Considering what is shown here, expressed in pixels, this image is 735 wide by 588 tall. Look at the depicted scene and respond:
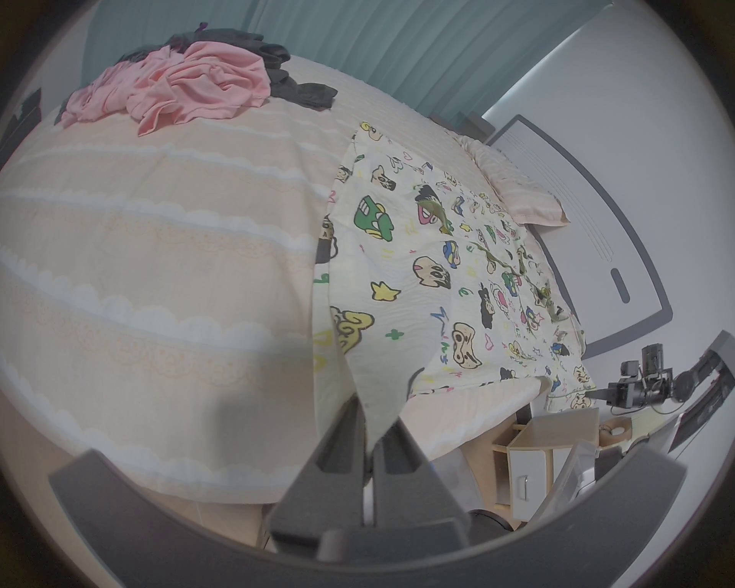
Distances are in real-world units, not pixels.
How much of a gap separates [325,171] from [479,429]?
1.070ft

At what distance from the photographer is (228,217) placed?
12.1 cm

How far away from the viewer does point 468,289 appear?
223 mm

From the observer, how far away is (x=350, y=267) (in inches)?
5.22

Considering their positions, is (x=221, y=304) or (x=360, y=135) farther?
(x=360, y=135)

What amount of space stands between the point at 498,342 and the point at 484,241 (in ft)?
0.632

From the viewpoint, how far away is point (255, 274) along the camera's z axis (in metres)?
0.116

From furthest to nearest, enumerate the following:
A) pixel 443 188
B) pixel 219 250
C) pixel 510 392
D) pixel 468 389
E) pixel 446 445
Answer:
pixel 443 188 > pixel 510 392 > pixel 468 389 > pixel 446 445 > pixel 219 250

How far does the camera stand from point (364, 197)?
178 mm

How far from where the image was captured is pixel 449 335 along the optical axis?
16.4cm

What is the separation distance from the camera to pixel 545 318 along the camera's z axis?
330 mm

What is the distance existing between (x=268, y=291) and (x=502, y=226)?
566 millimetres

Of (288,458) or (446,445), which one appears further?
(446,445)

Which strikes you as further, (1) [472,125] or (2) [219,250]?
(1) [472,125]

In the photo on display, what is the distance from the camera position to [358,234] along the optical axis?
0.162 m

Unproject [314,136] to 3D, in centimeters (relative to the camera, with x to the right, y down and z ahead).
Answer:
(-7.1, -21.5, 22.2)

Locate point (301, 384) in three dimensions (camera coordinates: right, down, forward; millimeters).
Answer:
(-36, 51, 102)

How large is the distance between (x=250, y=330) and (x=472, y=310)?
211mm

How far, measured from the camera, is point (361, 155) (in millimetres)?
235

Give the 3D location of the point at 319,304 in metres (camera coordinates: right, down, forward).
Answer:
(-0.029, 0.007, 0.121)

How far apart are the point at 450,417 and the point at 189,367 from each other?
0.613 ft

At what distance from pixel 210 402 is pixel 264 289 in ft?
0.232

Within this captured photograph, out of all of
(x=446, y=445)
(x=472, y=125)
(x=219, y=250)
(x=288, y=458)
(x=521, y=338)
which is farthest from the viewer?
(x=472, y=125)
